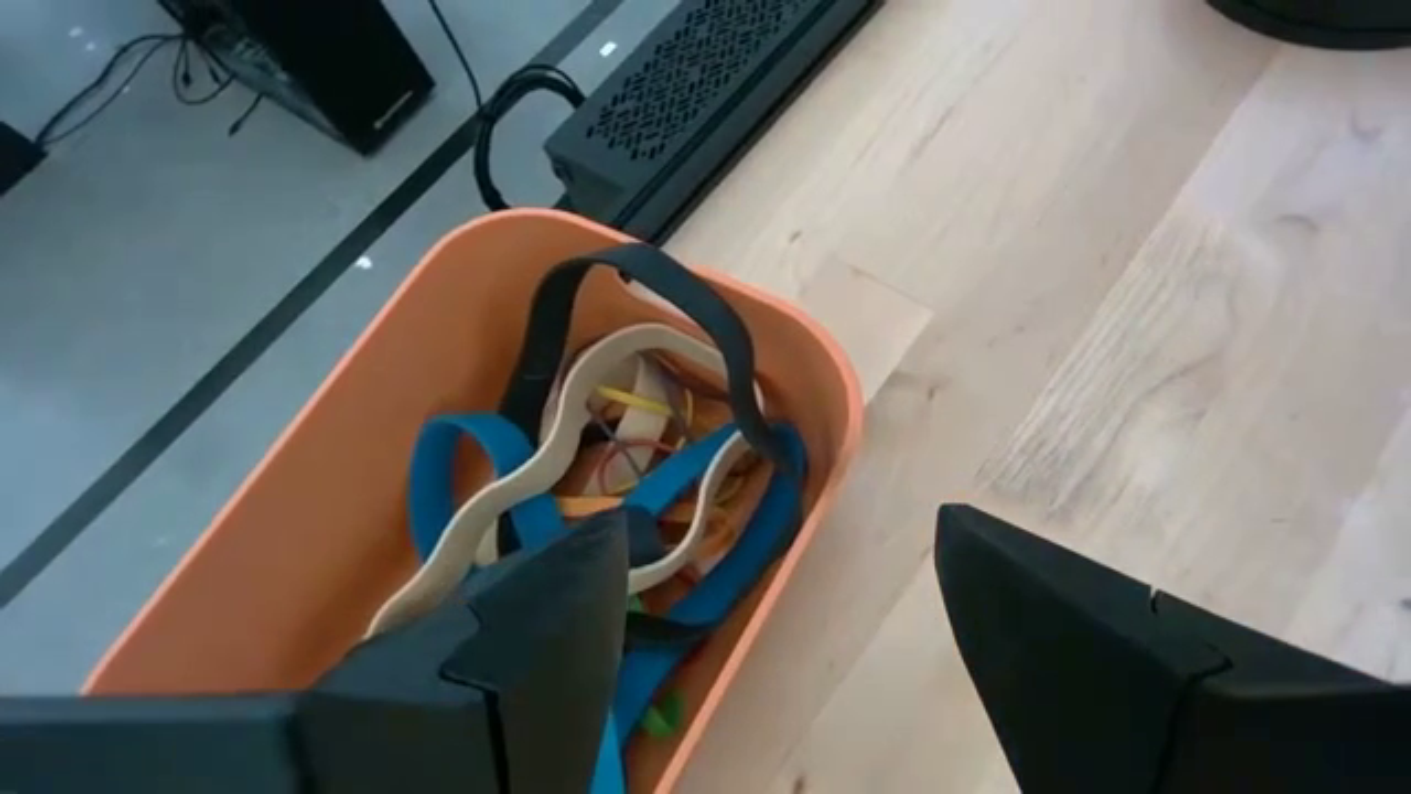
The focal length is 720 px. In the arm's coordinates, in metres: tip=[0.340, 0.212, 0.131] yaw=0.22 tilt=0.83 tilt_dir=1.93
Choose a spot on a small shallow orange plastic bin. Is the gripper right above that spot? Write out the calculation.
Small shallow orange plastic bin: at (309, 477)
Going straight down, the gripper lands at: (807, 651)
Offset right in the image: about -0.146 m
Offset up in the image: about 0.045 m
Image right, in the arm's axes = (cos(yaw), sin(yaw)) = (cos(0.22), sin(0.22)) = (0.976, 0.218)
Image up, in the arm's axes = (-sin(yaw), cos(yaw)) = (-0.218, 0.976)
Move = offset right * image right + offset up * image up = -0.146 * (0.976, 0.218) + 0.045 * (-0.218, 0.976) = (-0.152, 0.012) m
New position = tip + move = (0.340, 0.212) + (-0.152, 0.012) = (0.188, 0.224) m
Length of the move = sqrt((-0.152)^2 + 0.012^2) = 0.152 m
Lined up (within 0.02 m)? 0.152 >= 0.02, so no
